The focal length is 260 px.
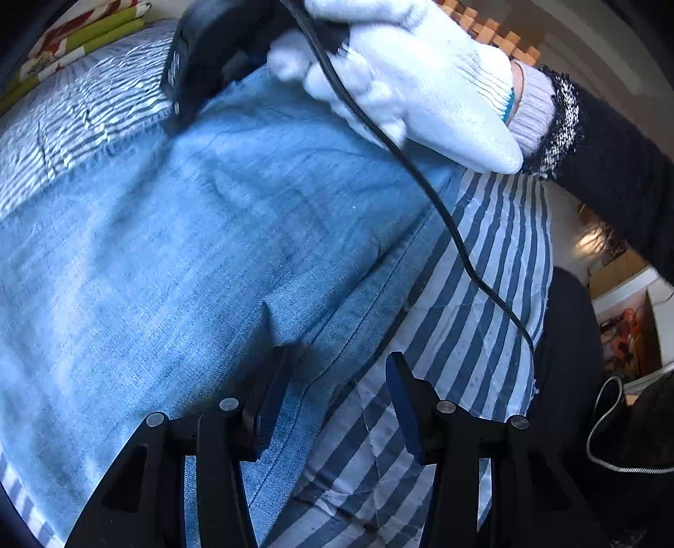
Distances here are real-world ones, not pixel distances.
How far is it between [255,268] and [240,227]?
3.2 centimetres

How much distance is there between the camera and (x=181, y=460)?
0.211 ft

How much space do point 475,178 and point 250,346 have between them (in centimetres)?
30.8

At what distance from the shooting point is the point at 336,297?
15.6 cm

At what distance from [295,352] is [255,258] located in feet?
0.200

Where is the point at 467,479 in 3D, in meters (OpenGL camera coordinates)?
(0.035, -0.052, -0.049)

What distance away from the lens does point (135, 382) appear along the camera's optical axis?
10.3 cm

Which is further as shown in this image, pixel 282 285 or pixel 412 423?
pixel 282 285

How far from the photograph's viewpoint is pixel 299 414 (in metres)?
0.124

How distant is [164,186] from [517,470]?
0.814 ft

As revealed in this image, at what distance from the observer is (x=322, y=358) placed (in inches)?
5.64

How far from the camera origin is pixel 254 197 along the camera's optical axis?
0.167 m

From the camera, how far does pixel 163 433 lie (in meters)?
0.064

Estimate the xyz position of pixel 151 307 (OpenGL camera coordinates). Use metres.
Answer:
(-0.110, -0.012, -0.123)

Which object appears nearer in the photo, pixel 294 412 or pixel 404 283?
pixel 294 412

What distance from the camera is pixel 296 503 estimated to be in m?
0.100

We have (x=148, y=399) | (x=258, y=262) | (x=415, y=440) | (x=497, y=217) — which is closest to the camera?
(x=415, y=440)
